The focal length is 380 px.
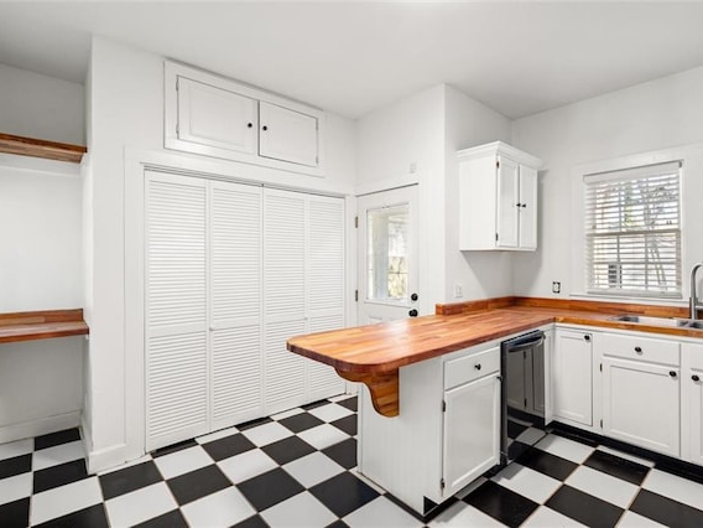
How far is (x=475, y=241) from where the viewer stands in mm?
3117

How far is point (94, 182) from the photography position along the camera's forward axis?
2368 millimetres

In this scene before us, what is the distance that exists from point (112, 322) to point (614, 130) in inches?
164

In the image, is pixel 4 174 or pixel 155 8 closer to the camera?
pixel 155 8

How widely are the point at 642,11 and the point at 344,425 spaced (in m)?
3.36

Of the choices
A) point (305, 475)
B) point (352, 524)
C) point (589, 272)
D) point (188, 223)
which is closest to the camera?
point (352, 524)

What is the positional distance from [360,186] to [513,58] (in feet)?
5.36

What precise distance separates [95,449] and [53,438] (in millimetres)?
780

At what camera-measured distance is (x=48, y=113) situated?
288 centimetres

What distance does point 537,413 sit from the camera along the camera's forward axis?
2722 mm

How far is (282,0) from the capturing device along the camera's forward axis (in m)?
2.09

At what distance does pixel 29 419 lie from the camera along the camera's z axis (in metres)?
2.80

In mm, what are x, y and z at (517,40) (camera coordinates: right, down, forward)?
(1093, -1470, 2509)

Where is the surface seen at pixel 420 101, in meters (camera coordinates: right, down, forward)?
(0.59, -1.40, 3.25)

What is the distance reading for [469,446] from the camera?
2114 millimetres

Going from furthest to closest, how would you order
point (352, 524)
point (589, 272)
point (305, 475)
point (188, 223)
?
point (589, 272) > point (188, 223) > point (305, 475) > point (352, 524)

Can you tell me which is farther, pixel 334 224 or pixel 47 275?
pixel 334 224

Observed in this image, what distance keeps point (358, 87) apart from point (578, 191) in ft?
7.10

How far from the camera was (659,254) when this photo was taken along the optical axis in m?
3.06

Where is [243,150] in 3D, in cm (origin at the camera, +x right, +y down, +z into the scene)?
(-88, -92, 303)

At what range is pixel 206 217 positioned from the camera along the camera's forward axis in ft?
9.37

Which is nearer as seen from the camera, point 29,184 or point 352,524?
point 352,524

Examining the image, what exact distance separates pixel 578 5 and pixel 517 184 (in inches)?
51.9
